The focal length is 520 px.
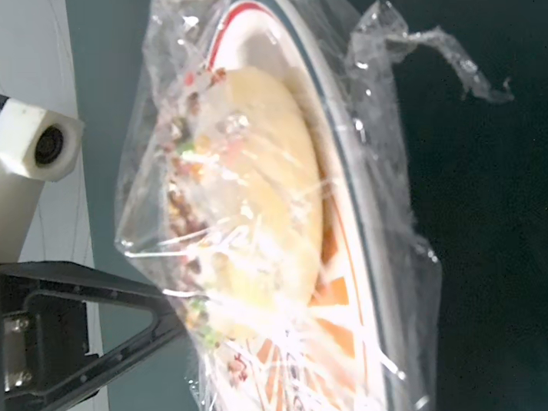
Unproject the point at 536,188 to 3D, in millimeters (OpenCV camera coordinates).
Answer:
(69, -4, 125)

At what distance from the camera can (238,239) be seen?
126mm

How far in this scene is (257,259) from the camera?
12.2 centimetres

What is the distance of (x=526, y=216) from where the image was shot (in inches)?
5.09

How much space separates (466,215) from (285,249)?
0.212 feet

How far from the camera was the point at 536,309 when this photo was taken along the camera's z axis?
0.130 meters

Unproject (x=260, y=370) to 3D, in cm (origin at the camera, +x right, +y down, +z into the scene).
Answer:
(-0.2, 3.7, 13.3)

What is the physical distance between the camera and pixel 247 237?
12.3cm

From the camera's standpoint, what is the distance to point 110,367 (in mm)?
254

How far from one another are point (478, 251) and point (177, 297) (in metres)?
0.086

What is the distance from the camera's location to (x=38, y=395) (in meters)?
0.245

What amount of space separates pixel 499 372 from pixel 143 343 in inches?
6.51

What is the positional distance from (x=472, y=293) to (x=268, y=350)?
0.064 metres

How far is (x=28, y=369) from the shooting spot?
0.807 feet

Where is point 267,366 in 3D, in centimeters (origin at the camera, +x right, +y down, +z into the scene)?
(0.0, 3.6, 13.0)

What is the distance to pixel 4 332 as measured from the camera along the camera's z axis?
24.2 cm
